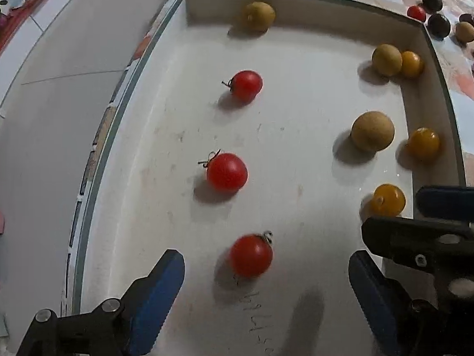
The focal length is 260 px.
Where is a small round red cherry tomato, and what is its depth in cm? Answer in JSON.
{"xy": [251, 255], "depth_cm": 12.3}
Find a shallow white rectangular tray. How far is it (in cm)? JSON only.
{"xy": [306, 3], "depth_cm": 17.3}
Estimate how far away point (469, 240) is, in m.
0.07
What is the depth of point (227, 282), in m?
0.13
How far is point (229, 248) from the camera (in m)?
0.14
